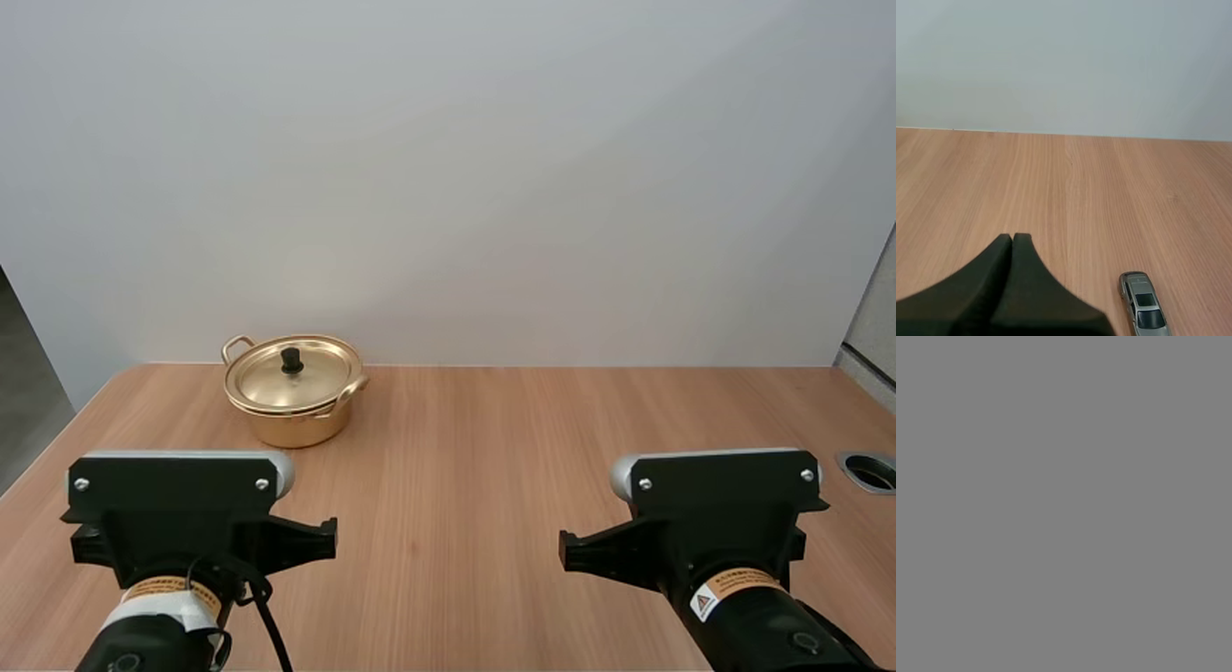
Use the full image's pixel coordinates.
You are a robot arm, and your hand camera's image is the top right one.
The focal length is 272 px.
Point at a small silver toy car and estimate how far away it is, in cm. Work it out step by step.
Position in the image: (1141, 308)
Opposite edges: (1129, 309), (1158, 301)
Apparent size = sqrt((1158 - 1129)^2 + (309 - 301)^2) = 30 px
True size: about 2.4 cm
Distance from the camera = focal length * true size / apparent size = 272 * 2.4 / 30 = 21.8 cm
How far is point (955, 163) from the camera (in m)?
0.402
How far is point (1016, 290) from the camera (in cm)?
6.8
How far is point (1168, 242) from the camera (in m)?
0.288
